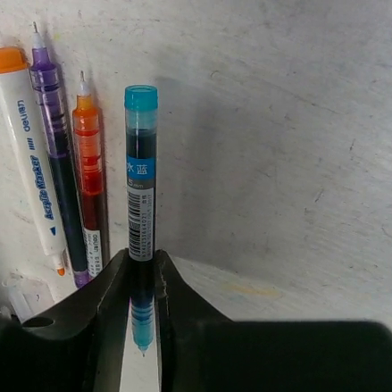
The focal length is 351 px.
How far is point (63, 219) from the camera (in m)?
0.160
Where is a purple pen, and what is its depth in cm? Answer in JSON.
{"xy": [55, 151], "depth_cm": 13.8}
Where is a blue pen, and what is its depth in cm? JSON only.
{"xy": [140, 171], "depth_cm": 11.7}
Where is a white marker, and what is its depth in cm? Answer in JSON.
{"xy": [28, 179], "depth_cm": 14.8}
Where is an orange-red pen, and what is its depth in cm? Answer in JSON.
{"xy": [90, 171], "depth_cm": 13.6}
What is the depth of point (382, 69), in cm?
8.8
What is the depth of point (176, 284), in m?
0.106
